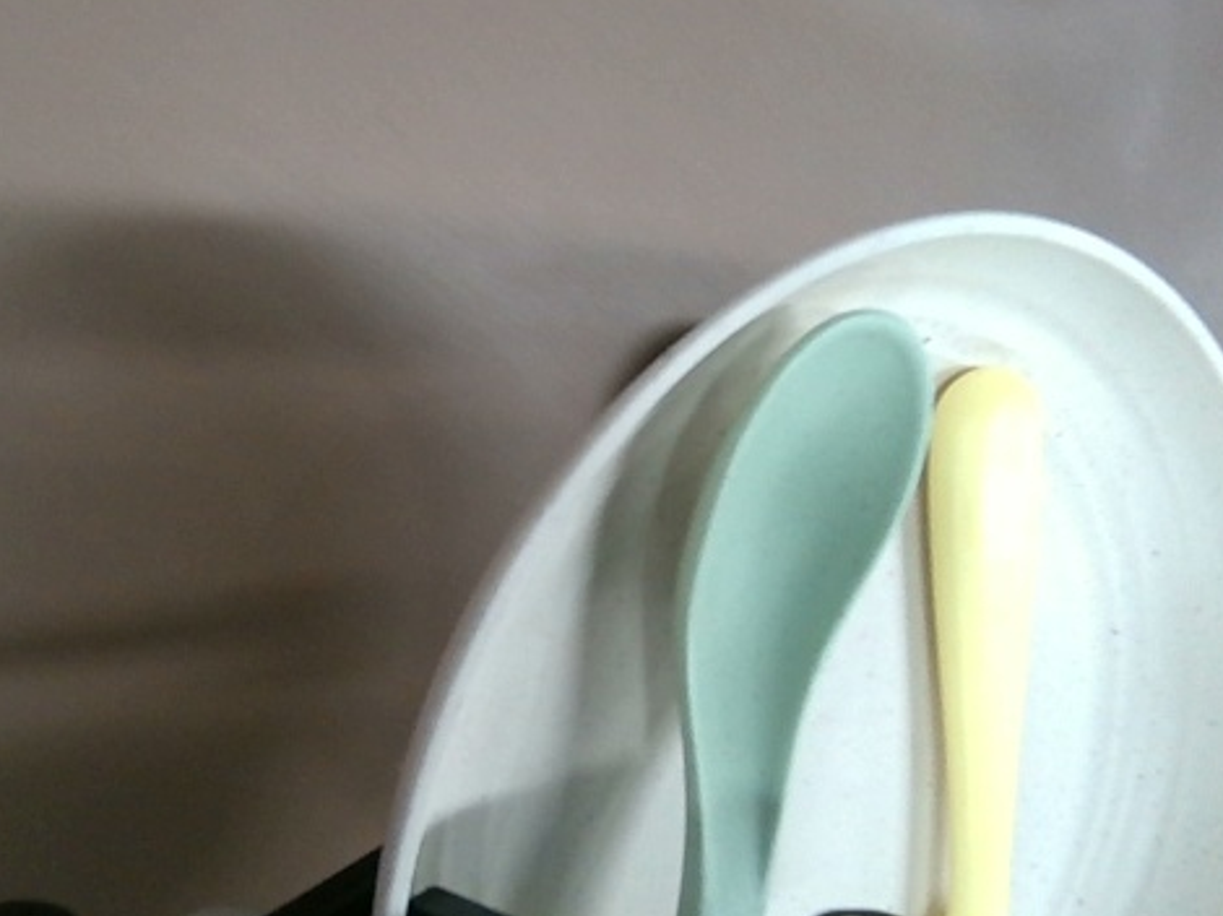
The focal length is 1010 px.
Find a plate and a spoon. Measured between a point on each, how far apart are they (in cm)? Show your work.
Plate: pixel (539, 792), depth ≈ 14.5 cm
Spoon: pixel (813, 485), depth ≈ 14.7 cm
Gap in the image plane ≈ 6.0 cm
Depth gap = 14.7 - 14.5 = 0.2 cm
Straight-line distance = sqrt(gap in the image plane^2 + depth gap^2) = sqrt(6.0^2 + 0.2^2) = 6.0 cm
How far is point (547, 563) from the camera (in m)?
0.132
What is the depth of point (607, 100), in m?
0.286
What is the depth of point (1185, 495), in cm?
18.7
